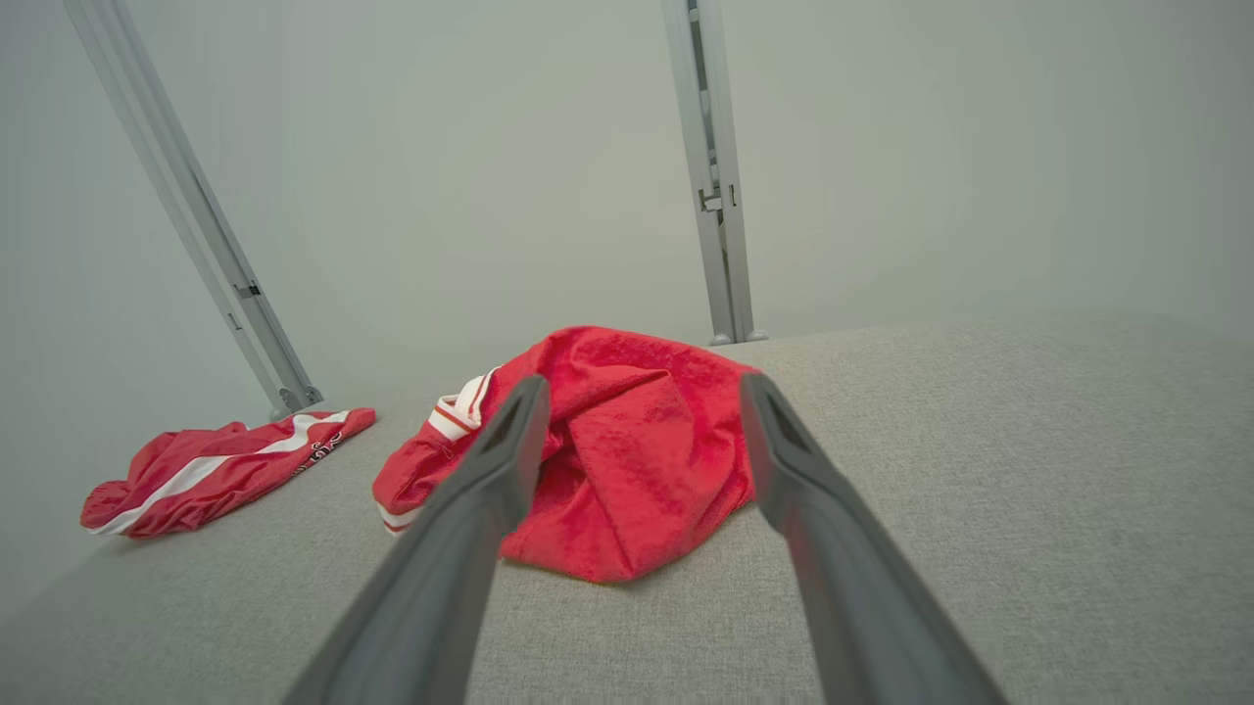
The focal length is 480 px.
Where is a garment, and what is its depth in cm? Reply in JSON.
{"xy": [642, 486], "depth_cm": 28.9}
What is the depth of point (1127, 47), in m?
0.587
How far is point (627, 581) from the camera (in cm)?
26.4
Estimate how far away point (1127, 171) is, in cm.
64.4
